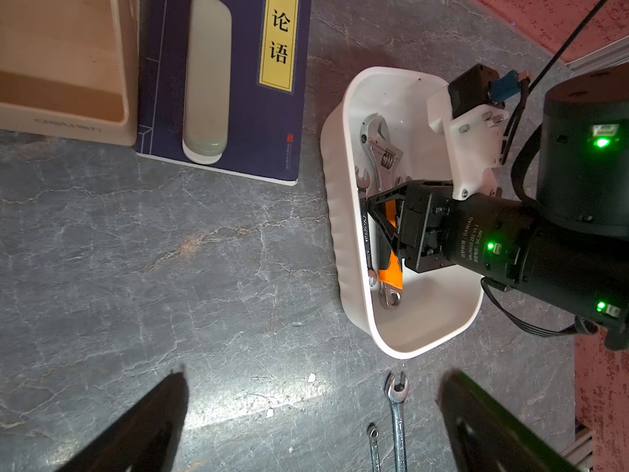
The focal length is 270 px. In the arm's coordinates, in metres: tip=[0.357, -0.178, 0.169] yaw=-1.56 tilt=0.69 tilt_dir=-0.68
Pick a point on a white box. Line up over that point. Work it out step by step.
White box: pixel (339, 245)
Spot straight below the gripper: (231, 302)
Error right in the picture ≈ 0.099 m
Error up in the picture ≈ 0.048 m
Picture right, in the arm's axes = (cos(yaw), sin(yaw)) = (cos(-1.56), sin(-1.56)) = (0.011, -1.000)
Picture up, in the arm's axes = (-sin(yaw), cos(yaw)) = (1.000, 0.011)
Move = error right · picture right + error up · picture up = 0.099 · (0.011, -1.000) + 0.048 · (1.000, 0.011) = (0.049, -0.098) m
Goal = tip + move = (0.357, -0.178) + (0.049, -0.098) = (0.406, -0.276) m
Distance to move = √(0.049² + (-0.098)²) = 0.110 m
Lined up already (within 0.02 m)? 0.110 ≥ 0.02, so no
